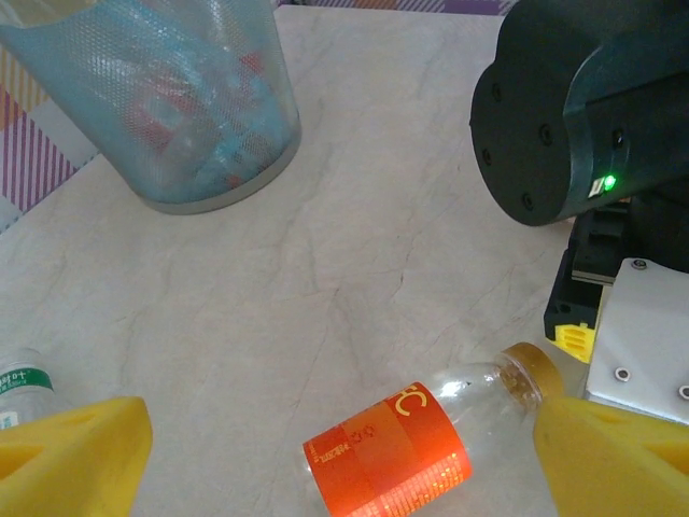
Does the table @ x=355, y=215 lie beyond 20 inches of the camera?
No
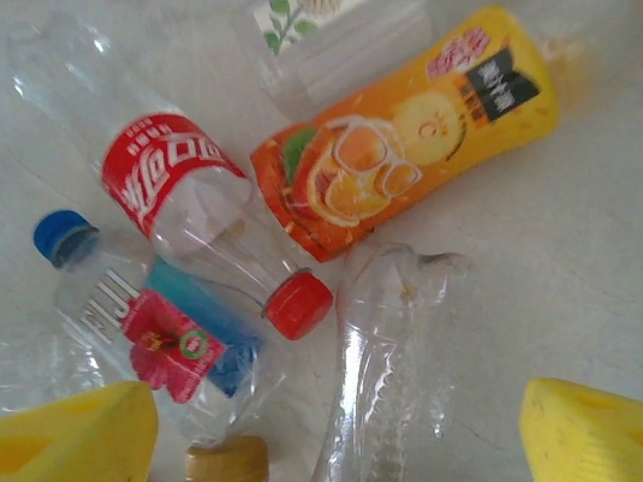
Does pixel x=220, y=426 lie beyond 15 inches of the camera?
No
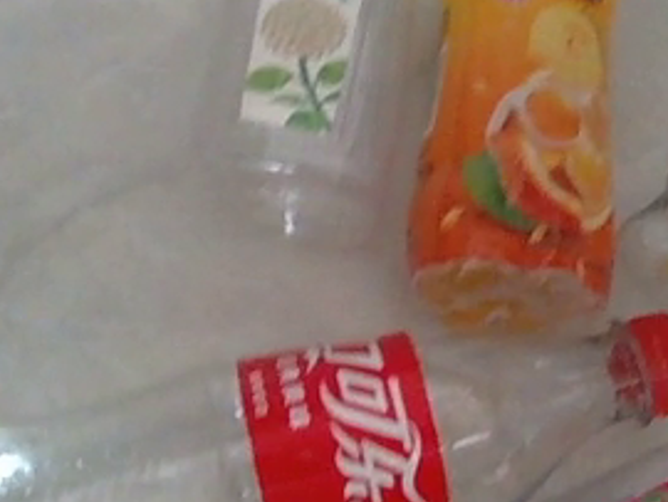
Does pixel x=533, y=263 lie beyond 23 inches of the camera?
No
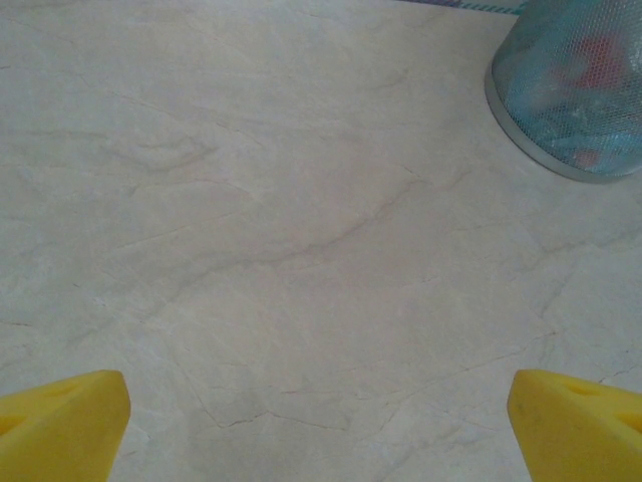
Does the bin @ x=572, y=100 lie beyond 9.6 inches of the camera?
Yes
